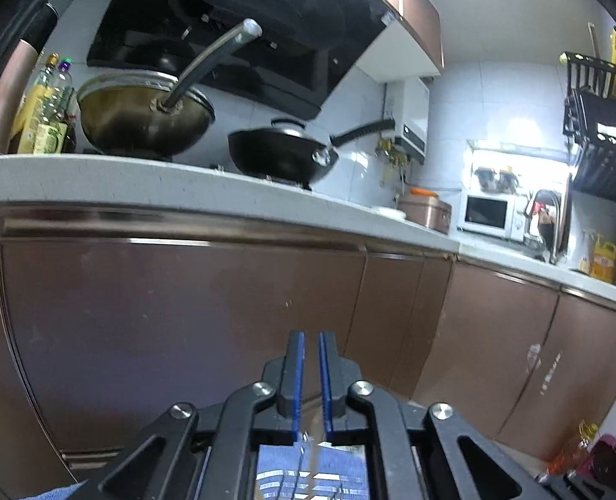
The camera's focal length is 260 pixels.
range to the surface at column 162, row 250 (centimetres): 24.8
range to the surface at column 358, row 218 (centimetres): 43.5
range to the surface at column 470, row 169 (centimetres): 132.2
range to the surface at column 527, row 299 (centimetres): 65.2
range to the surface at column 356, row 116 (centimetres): 120.4
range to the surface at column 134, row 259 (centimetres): 22.8
